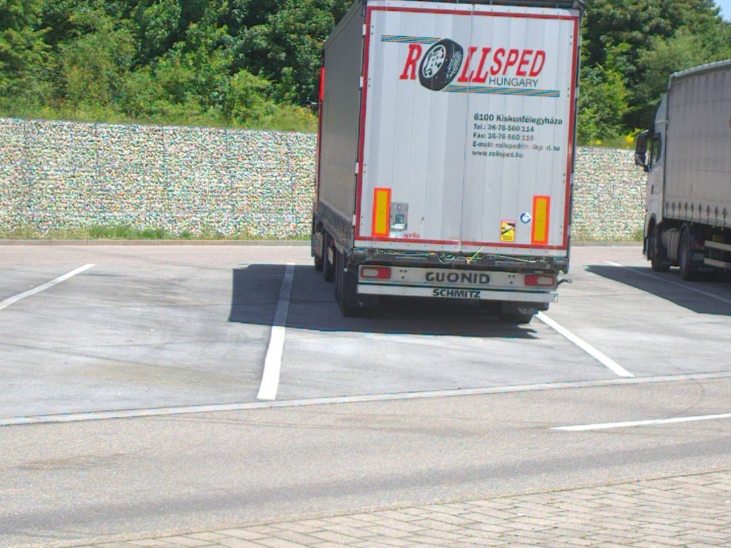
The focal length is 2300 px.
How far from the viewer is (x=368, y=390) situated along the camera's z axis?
20.0m

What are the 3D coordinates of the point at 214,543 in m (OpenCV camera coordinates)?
(-0.62, 1.10, 9.39)

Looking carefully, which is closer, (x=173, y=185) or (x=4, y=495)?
(x=4, y=495)

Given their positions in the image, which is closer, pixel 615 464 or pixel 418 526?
pixel 418 526

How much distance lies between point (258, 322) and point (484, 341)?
294 centimetres

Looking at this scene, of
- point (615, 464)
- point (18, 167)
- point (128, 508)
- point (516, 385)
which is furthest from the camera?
point (18, 167)

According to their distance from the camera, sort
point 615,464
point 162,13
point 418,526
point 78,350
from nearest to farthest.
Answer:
1. point 418,526
2. point 615,464
3. point 78,350
4. point 162,13

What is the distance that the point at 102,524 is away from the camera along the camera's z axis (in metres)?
11.0

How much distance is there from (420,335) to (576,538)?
16441 millimetres

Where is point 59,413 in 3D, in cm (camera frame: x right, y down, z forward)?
(-232, 105, 1737)

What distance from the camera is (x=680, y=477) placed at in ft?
40.0

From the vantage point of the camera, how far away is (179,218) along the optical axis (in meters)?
52.6

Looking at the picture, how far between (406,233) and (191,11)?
31076mm

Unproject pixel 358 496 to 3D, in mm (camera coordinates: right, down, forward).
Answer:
(-35, 1164, 12101)

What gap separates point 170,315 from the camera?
27913 mm

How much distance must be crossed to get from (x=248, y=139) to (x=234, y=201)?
1.61 meters

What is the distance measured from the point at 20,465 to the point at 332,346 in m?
10.9

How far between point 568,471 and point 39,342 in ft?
35.0

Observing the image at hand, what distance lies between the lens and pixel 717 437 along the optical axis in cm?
1592

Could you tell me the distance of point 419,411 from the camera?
18113 millimetres

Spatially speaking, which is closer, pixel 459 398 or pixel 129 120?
pixel 459 398

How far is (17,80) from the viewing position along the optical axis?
171ft

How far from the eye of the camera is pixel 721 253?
42561 mm
